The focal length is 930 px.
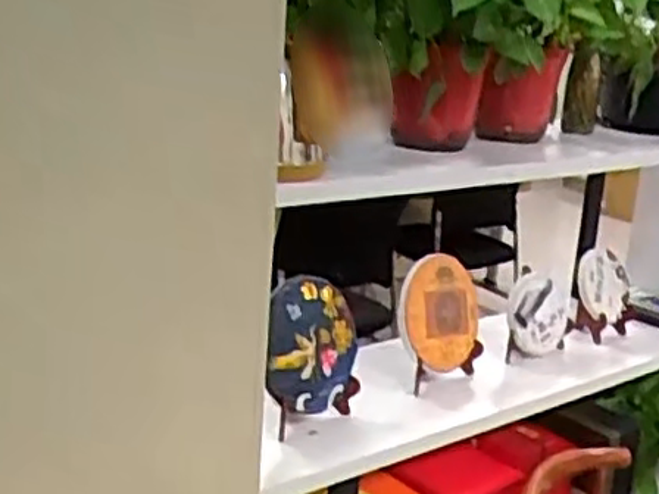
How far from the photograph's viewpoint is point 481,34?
4.093ft

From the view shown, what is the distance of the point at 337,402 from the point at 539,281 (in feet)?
1.576

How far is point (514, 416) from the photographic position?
56.06 inches

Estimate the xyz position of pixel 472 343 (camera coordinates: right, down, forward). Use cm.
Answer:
(22.8, 15.3, 146.6)

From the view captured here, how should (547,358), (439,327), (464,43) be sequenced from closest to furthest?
(464,43), (439,327), (547,358)

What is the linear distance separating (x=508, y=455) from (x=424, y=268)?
35.1 centimetres

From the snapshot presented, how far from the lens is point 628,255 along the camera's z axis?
1.836 m

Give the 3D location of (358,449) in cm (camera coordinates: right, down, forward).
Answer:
(3.9, 27.1, 124.1)

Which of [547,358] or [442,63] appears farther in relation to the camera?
[547,358]

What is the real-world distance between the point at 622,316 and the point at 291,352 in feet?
2.550

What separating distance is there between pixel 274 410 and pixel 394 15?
1.803 ft

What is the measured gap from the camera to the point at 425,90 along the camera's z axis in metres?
1.255

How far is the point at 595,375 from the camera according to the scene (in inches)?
60.53

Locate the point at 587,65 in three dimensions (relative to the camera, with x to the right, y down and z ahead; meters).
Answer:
(0.432, -0.304, 1.541)

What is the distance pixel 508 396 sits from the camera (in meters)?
1.432

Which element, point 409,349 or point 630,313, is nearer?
point 409,349

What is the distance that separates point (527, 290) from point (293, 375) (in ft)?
1.668

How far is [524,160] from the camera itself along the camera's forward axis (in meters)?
1.311

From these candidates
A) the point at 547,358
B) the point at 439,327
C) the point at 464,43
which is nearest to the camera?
the point at 464,43

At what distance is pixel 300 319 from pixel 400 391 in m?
0.261

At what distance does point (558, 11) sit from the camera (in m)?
1.262

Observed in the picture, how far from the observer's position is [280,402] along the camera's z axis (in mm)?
1227

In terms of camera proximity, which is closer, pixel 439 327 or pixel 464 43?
pixel 464 43
